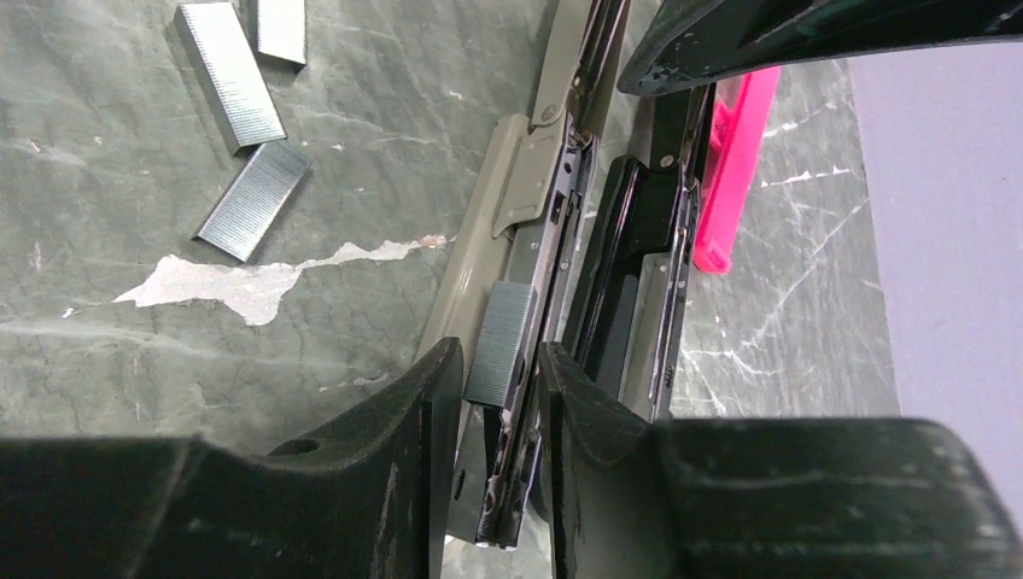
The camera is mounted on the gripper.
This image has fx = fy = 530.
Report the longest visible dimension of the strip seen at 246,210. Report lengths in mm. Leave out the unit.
31
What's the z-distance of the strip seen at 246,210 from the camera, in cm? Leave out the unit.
12.6
